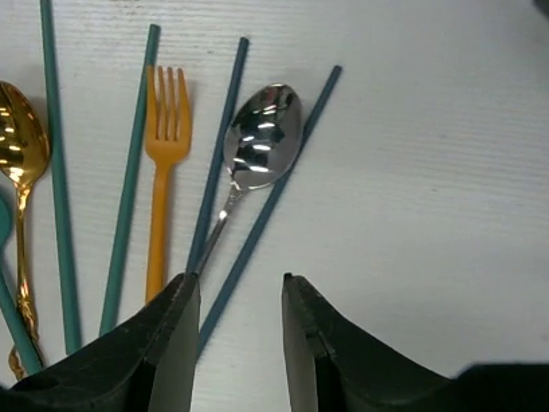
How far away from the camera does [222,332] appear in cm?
27.5

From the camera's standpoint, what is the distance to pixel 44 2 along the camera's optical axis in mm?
259

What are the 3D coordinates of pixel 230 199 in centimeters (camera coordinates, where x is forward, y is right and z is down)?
(26.3, -2.2, -0.3)

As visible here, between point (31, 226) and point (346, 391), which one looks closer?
point (346, 391)

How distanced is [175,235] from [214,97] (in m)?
0.073

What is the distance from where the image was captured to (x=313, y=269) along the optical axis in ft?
0.880

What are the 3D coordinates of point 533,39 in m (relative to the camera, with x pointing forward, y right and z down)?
(0.250, 0.119, -0.076)

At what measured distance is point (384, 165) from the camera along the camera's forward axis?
0.261 m

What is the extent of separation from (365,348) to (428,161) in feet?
0.603

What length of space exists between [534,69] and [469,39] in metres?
0.033

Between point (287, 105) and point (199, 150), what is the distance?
54 mm

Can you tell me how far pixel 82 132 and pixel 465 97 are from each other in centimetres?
18.9

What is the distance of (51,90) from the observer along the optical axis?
263 mm

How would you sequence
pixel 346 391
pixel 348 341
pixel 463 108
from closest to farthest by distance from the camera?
pixel 346 391 < pixel 348 341 < pixel 463 108

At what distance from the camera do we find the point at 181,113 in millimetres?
261

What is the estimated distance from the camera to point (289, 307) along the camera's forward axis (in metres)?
0.122

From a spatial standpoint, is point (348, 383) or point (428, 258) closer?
point (348, 383)

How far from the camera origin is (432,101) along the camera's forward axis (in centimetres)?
25.6

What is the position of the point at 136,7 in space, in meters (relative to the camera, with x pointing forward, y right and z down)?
(0.259, -0.069, -0.099)

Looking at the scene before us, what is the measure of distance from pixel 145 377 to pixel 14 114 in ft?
0.699

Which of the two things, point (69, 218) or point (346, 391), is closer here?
point (346, 391)

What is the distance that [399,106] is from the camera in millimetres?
257

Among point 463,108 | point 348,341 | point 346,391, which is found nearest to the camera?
point 346,391
